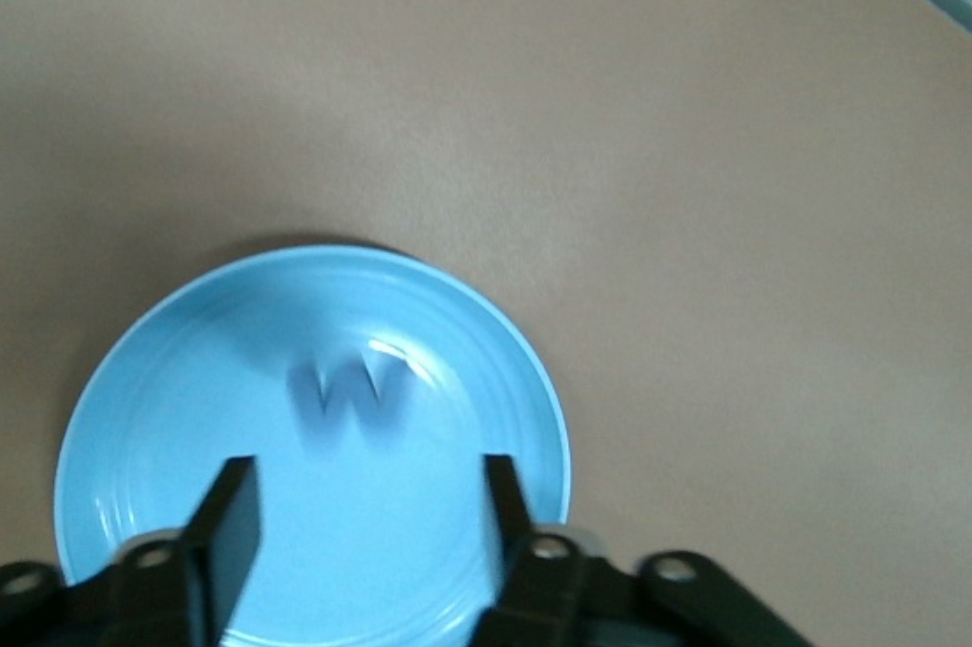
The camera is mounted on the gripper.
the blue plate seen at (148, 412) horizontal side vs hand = left
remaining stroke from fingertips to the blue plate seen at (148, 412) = 3.7 inches
